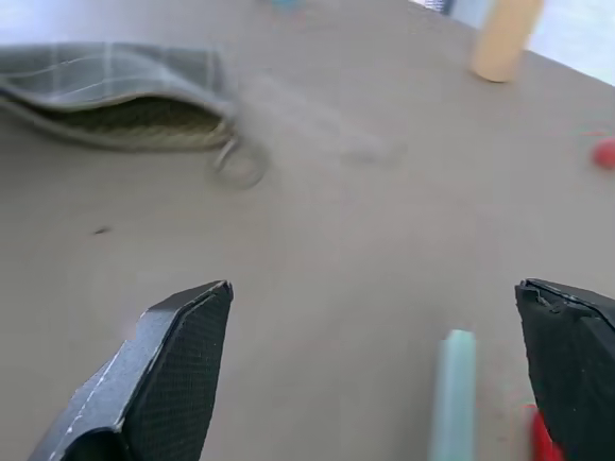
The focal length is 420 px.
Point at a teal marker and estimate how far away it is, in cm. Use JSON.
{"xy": [456, 415], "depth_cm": 20.6}
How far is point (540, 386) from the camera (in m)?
0.087
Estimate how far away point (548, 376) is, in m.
0.084
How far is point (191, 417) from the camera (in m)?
0.075
